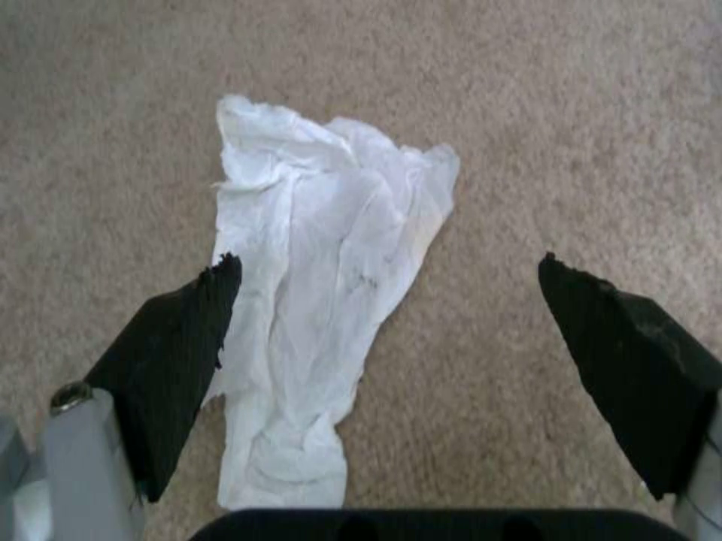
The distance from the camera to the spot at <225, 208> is 15 centimeters.
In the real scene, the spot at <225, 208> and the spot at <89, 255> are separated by 6 centimeters, point to point.
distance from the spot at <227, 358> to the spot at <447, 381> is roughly 8 centimeters
